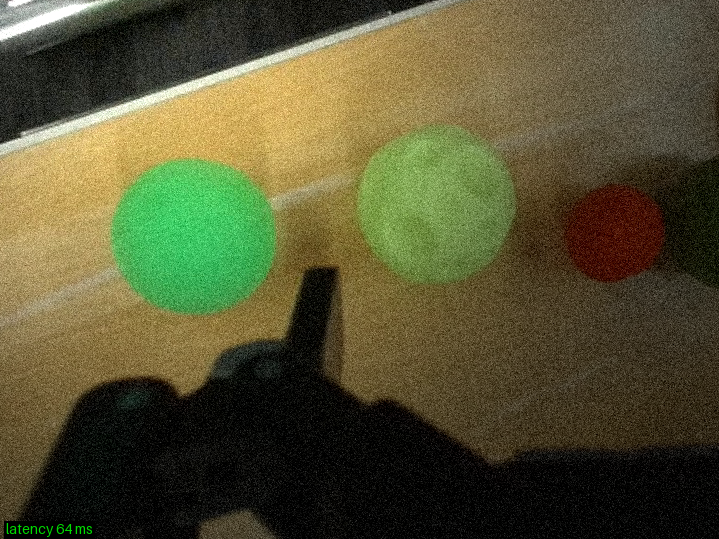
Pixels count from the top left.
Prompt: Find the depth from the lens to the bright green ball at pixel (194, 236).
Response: 25.2 cm.

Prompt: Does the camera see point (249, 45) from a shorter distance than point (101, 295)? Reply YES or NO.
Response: NO.

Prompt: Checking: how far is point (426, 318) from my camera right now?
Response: 32.8 cm.

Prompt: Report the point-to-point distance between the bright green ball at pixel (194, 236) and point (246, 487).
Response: 15.5 cm.

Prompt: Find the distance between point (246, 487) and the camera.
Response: 10.9 cm.

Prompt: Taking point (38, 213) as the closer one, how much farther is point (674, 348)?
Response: 4.6 cm.

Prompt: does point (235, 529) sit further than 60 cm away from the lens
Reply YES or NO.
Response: NO.

